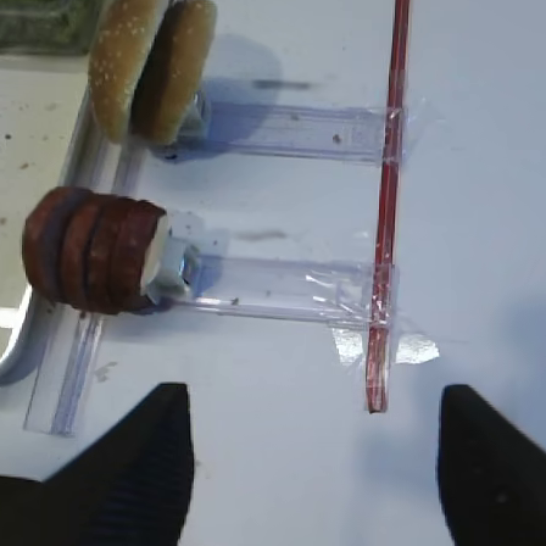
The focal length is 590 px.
What distance lies between the red strip at pixel (377, 372) and the tips of the gripper? Measure in cm. Something like 21.8 centimetres.
